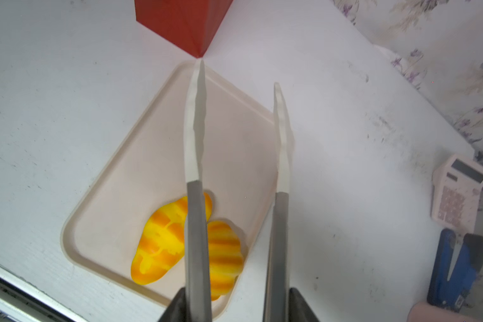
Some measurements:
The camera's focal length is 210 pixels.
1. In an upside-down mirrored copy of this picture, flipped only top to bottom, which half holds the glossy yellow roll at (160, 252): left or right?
left
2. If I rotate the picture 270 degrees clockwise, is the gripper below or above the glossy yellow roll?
above
